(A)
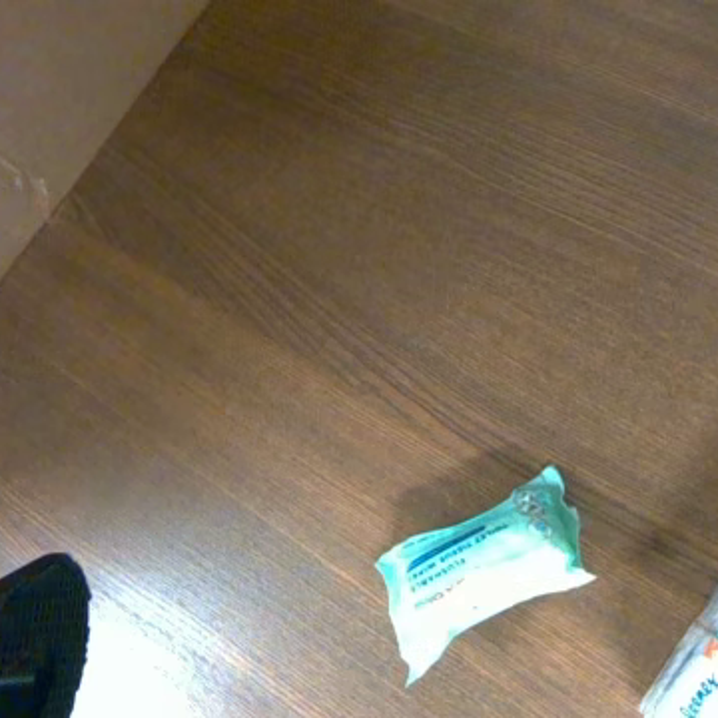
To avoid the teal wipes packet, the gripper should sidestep left.
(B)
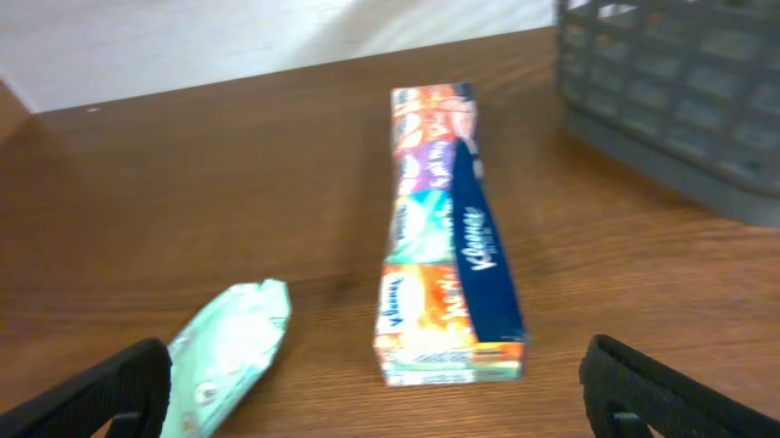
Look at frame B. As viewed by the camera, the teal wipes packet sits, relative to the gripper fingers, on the left.
